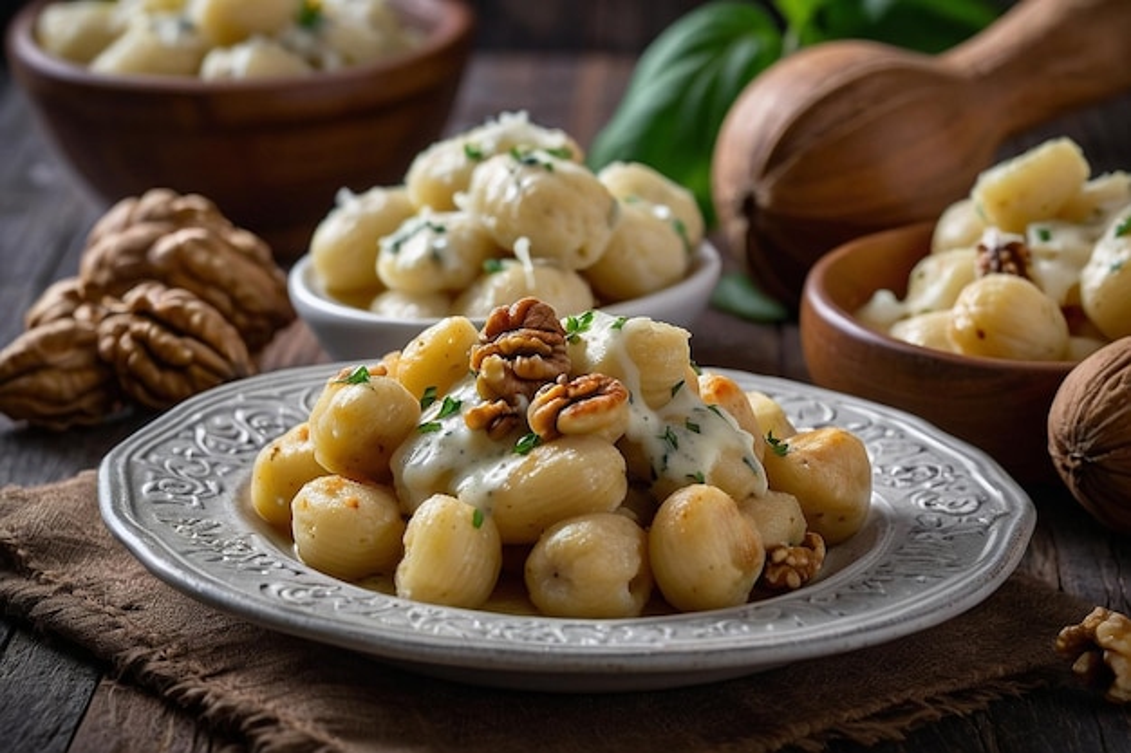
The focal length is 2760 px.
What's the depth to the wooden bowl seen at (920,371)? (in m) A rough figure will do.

0.76 m

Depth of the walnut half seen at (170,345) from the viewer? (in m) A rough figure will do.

0.83 m

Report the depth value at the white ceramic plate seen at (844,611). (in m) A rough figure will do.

0.62 m

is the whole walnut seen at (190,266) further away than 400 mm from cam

yes

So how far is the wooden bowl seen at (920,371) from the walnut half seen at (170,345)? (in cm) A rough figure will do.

23 cm

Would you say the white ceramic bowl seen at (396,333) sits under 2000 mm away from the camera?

yes

